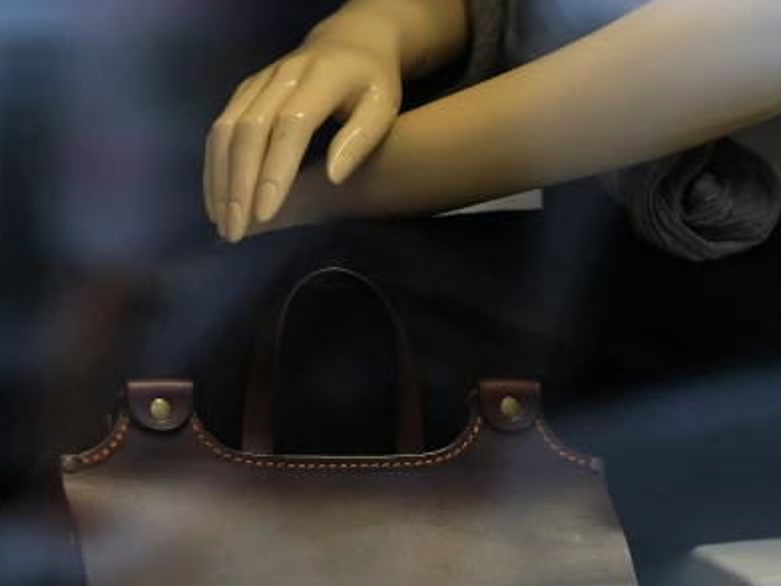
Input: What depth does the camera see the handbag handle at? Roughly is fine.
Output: about 1194mm
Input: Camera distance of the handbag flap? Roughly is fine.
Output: about 1157mm
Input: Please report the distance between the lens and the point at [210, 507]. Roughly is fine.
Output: about 1160mm
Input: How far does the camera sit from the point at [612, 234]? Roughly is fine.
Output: about 1307mm
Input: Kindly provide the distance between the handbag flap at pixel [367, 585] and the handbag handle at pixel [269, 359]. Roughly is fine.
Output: about 110mm
